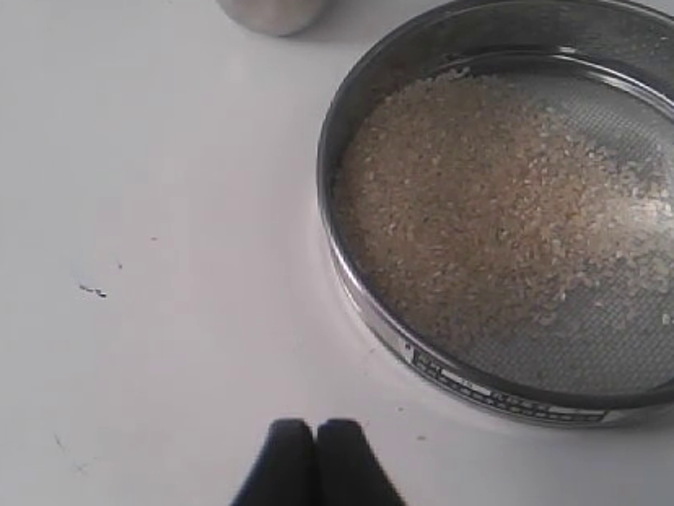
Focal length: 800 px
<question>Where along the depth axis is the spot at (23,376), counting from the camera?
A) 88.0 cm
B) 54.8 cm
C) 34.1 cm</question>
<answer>C) 34.1 cm</answer>
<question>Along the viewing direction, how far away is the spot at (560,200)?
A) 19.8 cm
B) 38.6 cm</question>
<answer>B) 38.6 cm</answer>
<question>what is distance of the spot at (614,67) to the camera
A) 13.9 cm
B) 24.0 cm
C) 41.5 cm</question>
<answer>C) 41.5 cm</answer>
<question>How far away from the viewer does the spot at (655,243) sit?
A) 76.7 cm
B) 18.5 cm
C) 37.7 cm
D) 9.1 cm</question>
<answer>C) 37.7 cm</answer>
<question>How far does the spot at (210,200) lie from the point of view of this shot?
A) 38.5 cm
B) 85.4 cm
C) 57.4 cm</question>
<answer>A) 38.5 cm</answer>
